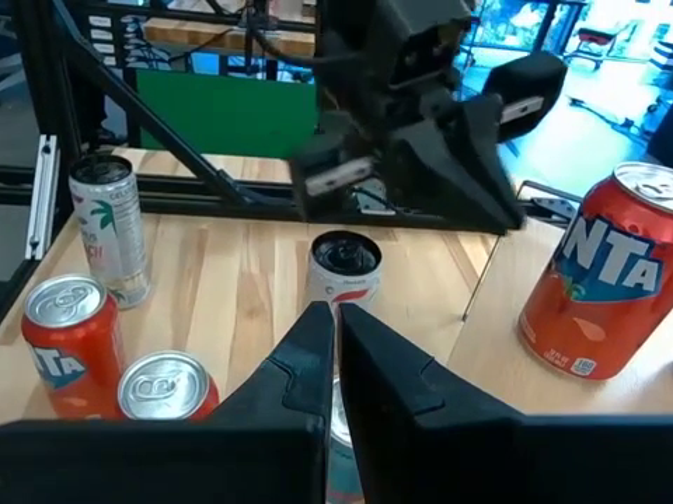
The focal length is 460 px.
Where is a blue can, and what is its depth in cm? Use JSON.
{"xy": [341, 469], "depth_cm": 26.1}
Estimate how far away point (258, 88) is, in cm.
139.6
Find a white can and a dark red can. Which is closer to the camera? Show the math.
White can: pixel (345, 252), depth: about 34.9 cm
Dark red can: pixel (167, 385), depth: about 27.7 cm
Compare the depths: 27.7 < 34.9
Closer: dark red can
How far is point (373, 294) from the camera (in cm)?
34.9
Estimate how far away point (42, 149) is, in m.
0.555
